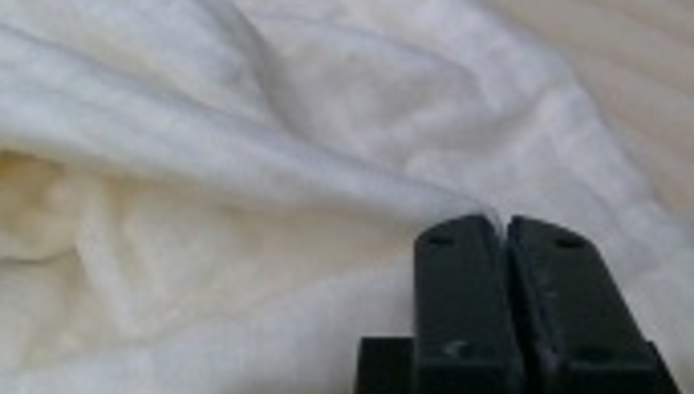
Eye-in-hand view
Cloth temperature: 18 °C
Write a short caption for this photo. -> Black gripper at a crumpled white cloth
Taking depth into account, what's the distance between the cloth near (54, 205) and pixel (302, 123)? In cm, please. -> Approx. 4.1 cm.
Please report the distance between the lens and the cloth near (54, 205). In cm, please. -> Approx. 11.5 cm.
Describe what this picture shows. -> A black robot gripper with its two fingers nearly closed is over a rumpled off-white cloth lying on a light, wood-like surface.
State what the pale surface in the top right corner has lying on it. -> A rumpled off-white cloth
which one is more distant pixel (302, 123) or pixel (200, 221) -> Pixel (302, 123).
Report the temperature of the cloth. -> The cloth is at 18 °C.
